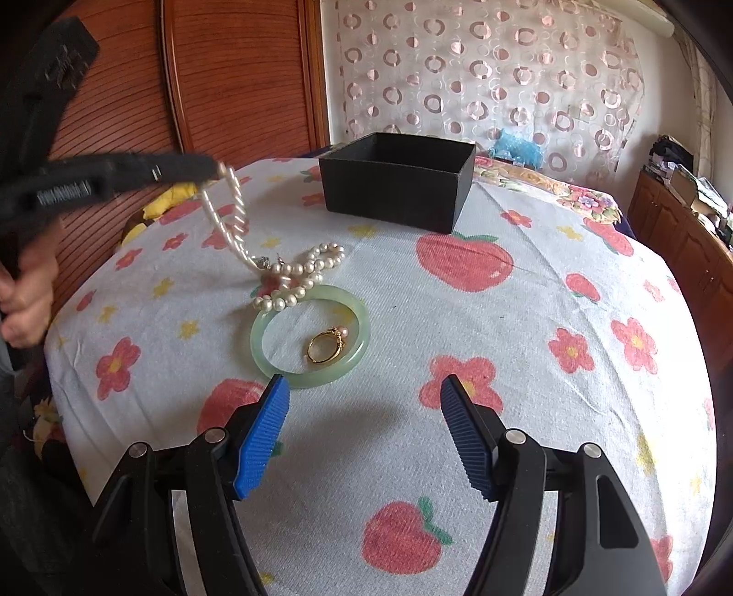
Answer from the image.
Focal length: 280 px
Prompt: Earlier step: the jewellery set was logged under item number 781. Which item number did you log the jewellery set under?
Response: Item number 781.

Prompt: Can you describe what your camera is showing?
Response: A gripper holds up part of a pearl necklace over a table with a strawberry-and-flower cloth, where a pale green bangle, a ring and an open black box sit.

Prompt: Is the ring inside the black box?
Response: No, it isn't.

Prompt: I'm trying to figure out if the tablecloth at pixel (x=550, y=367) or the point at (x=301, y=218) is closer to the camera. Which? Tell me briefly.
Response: The tablecloth at pixel (x=550, y=367) is in front.

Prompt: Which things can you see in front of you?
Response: I can see a pearl necklace, a pale green bangle, a gold-coloured ring, an open black box, a patterned tablecloth, a curtain and a wooden cabinet.

